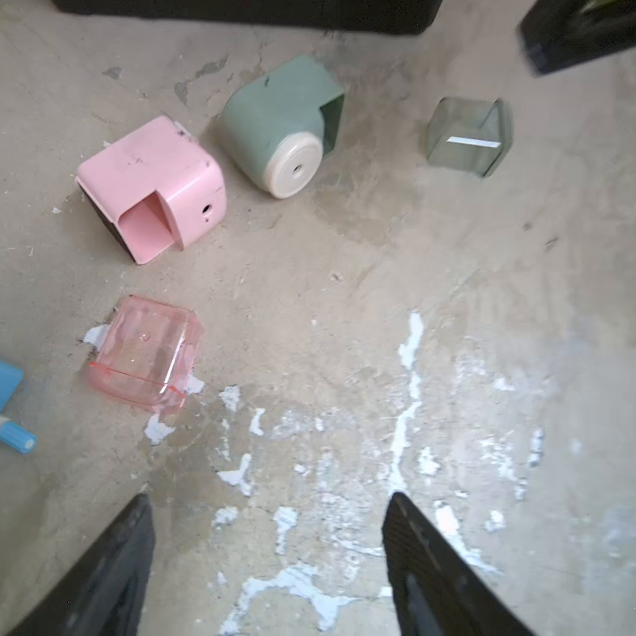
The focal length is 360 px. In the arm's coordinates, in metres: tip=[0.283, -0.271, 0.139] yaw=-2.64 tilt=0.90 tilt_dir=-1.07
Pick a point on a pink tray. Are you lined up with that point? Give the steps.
Pink tray: at (145, 353)
Going straight down, the gripper lands at: (273, 498)
Offset right in the image ≈ -0.086 m
Offset up in the image ≈ 0.082 m
Image right, in the arm's axes = (cos(yaw), sin(yaw)) = (cos(-2.64), sin(-2.64)) = (-0.877, -0.481)
Image up, in the arm's axes = (-sin(yaw), cos(yaw)) = (0.481, -0.877)
Move = offset right * image right + offset up * image up = -0.086 * (-0.877, -0.481) + 0.082 * (0.481, -0.877) = (0.115, -0.031) m
New position = tip + move = (0.283, -0.271) + (0.115, -0.031) = (0.398, -0.302) m
Distance to move = sqrt(0.115^2 + (-0.031)^2) = 0.119 m
Lined up (within 0.02 m)? 0.119 >= 0.02, so no
